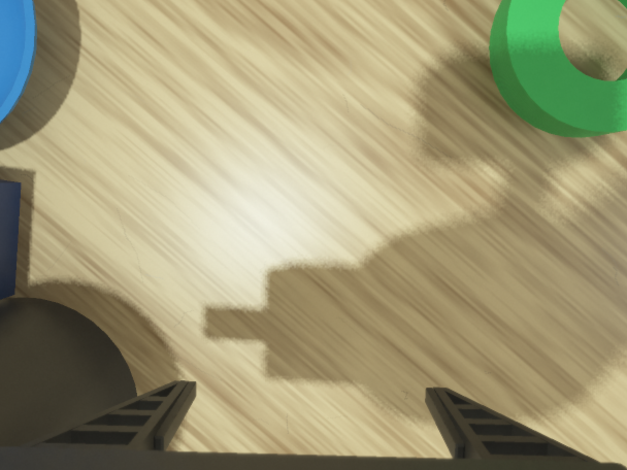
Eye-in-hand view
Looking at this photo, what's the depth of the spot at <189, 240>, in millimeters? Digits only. 175
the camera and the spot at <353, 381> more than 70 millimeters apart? Yes.
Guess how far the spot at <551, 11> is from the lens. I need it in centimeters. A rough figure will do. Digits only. 14
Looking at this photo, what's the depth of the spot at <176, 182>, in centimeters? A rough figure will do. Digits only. 17
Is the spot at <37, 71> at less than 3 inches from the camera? No.
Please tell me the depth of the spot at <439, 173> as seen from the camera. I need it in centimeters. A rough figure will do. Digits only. 16
